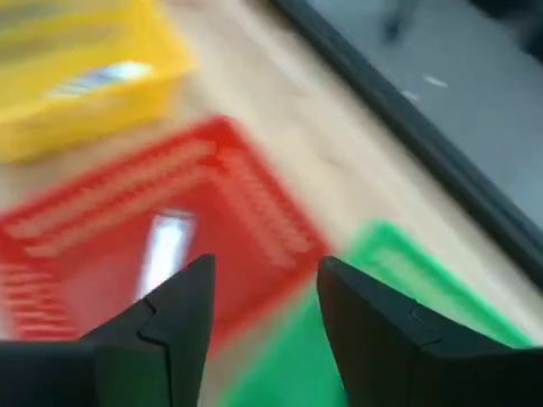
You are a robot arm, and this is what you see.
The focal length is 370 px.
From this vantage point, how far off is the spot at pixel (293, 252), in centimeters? about 22.5 centimeters
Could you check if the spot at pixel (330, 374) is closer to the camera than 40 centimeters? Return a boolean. true
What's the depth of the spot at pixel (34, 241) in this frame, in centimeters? about 19.0 centimeters
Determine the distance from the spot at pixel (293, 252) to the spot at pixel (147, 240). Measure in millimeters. about 94 millimeters
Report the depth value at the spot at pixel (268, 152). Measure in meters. about 0.289 meters
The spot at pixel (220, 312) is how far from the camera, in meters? about 0.222 meters
